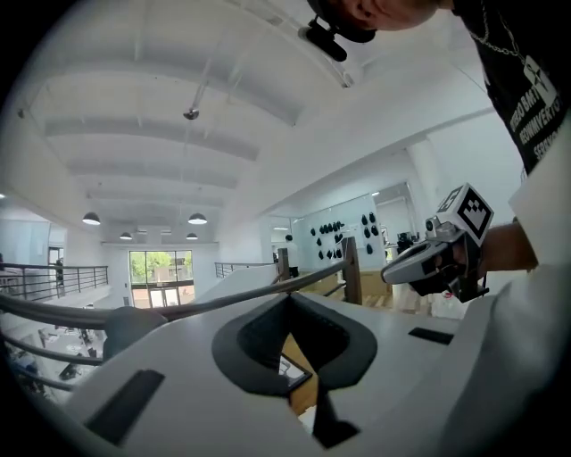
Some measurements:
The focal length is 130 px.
> camera to pixel <264, 234> distance pls
No need to be exact.
That's 3.6 meters.
> Can you measure pixel <324, 245> to pixel <264, 234>? No need to be exact.
I get 1.8 meters.
> How far is pixel <335, 233> from where the picture was taken? No need to be exact.
It's about 3.7 meters away.
> How far back from the lens is pixel <185, 210>? No need to be exact.
Its depth is about 4.7 meters.
> How distant is pixel <244, 186> from pixel <185, 210>? No need to be exact.
It comes to 3.0 meters.
> What's the camera's distance to pixel <259, 236>? No need to be exact.
3.5 meters.
> I'd like the distance from the camera to pixel <324, 245>. No need to be exact.
It's roughly 4.0 meters from the lens.
> please estimate depth for pixel <244, 186>
No need to be exact.
Close to 3.8 meters.
